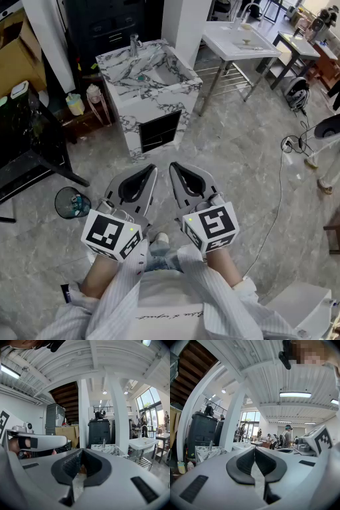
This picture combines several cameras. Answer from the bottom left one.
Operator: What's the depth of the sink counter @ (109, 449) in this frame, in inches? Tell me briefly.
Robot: The sink counter @ (109, 449) sits 29 inches from the camera.
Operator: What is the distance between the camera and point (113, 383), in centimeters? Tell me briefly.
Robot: Point (113, 383) lies at roughly 85 centimeters from the camera.
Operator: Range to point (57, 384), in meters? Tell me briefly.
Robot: The depth of point (57, 384) is 1.30 meters.
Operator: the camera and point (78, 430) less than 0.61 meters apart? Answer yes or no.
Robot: no
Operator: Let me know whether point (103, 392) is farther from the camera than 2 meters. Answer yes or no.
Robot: yes
